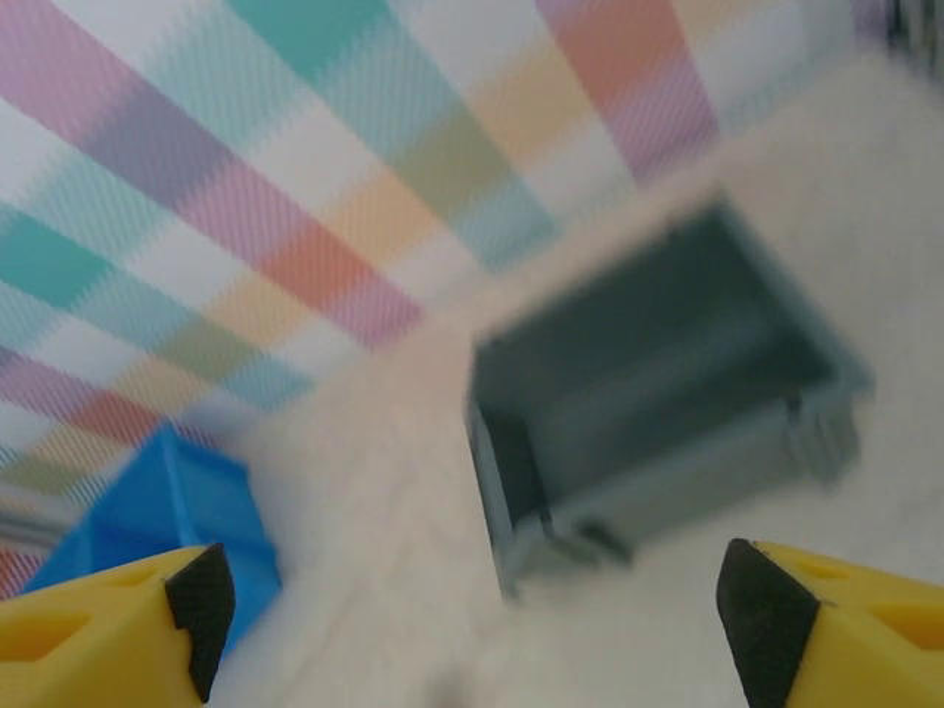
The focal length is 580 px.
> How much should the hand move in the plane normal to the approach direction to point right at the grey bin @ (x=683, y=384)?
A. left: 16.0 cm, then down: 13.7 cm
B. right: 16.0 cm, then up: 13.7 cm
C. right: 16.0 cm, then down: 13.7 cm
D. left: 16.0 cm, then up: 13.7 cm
C
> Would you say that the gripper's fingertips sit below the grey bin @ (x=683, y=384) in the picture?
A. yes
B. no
A
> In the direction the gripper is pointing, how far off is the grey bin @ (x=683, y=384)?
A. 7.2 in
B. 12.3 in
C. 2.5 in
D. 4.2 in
B
